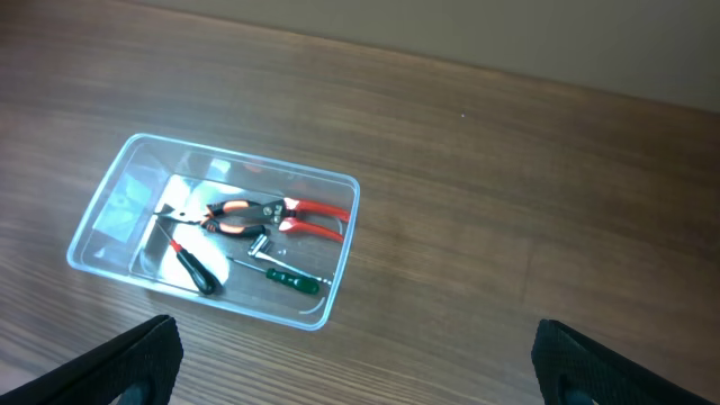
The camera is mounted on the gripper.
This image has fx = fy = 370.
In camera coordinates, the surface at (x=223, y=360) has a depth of 46.1 centimeters.
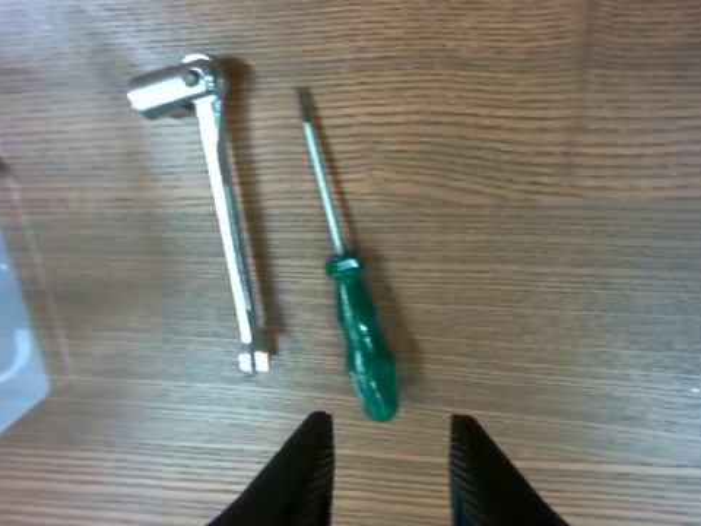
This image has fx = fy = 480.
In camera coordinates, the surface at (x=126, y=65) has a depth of 19.3 centimeters.
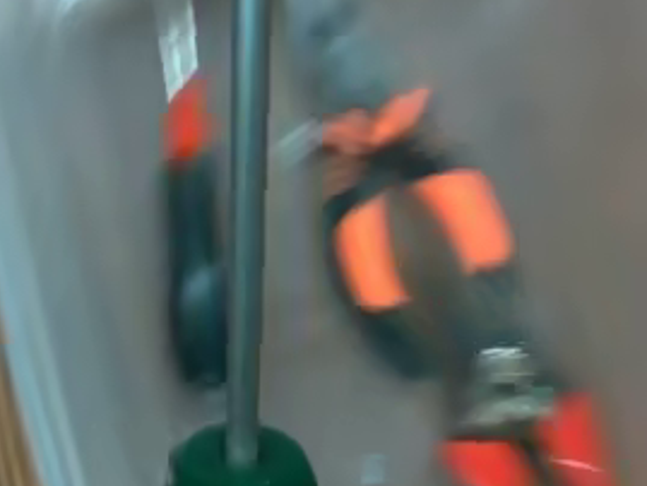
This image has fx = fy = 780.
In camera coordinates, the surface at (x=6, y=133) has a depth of 26.1 centimeters.
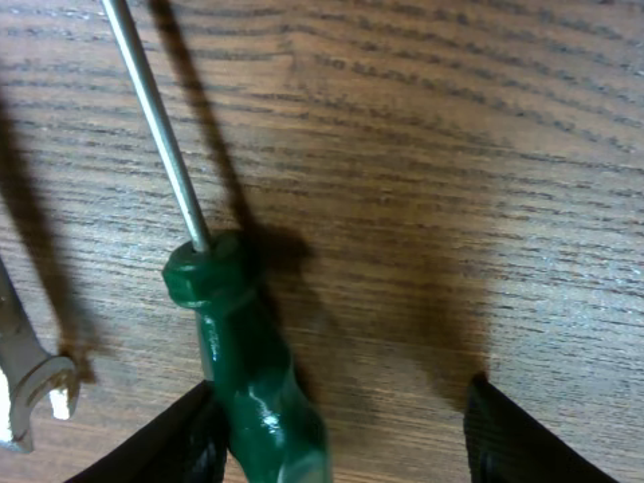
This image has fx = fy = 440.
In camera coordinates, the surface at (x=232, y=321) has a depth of 7.6 centimeters.
